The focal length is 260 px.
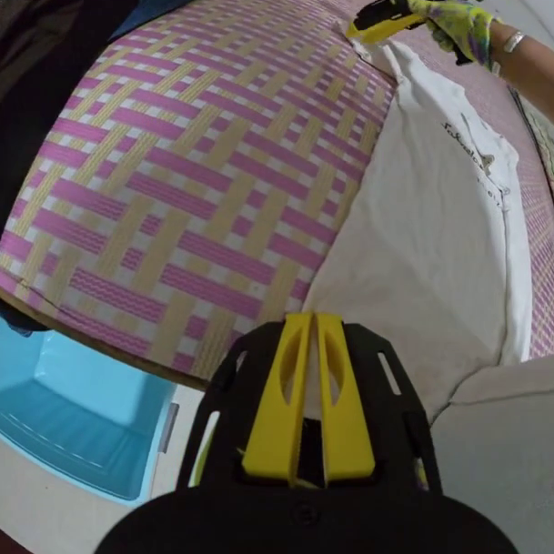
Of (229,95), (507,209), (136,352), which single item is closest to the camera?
(136,352)

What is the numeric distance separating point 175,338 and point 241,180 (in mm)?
163

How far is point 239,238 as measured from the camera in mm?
241

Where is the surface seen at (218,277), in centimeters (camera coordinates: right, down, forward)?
(-5.2, -0.1, 22.7)

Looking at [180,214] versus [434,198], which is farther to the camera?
[434,198]

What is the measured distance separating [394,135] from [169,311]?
0.402 metres

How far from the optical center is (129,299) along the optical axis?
200mm

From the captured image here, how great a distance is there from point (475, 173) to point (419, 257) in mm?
343

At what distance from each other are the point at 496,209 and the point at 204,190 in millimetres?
597

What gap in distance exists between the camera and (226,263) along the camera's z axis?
23.2 cm

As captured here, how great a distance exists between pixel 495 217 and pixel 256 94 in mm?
529

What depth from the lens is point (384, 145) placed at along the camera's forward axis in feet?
1.113

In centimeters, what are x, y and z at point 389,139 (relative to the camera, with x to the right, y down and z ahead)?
(16.5, -22.1, 34.8)

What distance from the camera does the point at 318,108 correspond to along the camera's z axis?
0.317 m

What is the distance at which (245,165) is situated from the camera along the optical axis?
26.0 centimetres

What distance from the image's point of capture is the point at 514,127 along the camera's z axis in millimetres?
790

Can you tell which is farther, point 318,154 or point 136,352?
point 318,154

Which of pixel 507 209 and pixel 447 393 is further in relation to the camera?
pixel 507 209

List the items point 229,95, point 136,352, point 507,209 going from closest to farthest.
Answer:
1. point 136,352
2. point 229,95
3. point 507,209

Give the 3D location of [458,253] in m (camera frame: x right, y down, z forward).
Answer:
(0.288, -0.047, 0.348)

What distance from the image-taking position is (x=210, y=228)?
0.769ft

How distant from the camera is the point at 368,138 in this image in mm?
335

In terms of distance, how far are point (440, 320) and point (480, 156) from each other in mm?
490
